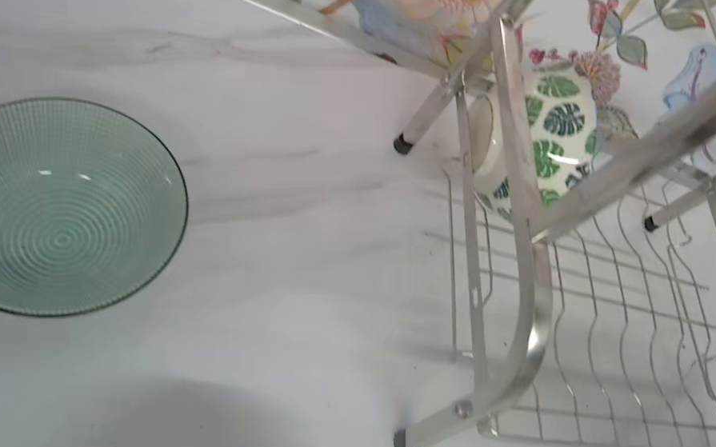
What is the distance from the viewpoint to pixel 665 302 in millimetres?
530

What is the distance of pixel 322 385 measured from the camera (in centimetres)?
35.5

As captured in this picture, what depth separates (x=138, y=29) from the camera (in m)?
0.41

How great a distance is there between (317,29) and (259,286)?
0.24 metres

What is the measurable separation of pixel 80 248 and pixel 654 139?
0.30 m

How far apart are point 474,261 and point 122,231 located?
0.21 meters

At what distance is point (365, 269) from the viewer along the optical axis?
1.325 feet

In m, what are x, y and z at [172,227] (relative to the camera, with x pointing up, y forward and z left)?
(-0.001, 0.306, 0.098)

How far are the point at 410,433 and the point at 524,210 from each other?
0.15 m

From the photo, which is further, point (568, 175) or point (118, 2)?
point (118, 2)

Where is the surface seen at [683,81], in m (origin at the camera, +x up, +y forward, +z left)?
(0.156, 0.585, -0.381)

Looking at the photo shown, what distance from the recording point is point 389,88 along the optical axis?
0.50 metres

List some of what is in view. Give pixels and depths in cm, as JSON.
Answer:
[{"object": "pale celadon bowl", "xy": [49, 208], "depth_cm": 32.0}]

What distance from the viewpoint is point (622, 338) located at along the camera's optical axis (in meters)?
0.48

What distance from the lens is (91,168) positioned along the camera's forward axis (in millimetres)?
323

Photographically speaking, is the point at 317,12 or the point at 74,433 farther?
the point at 317,12

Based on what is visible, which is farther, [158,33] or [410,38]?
[410,38]

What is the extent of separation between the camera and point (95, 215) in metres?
0.33
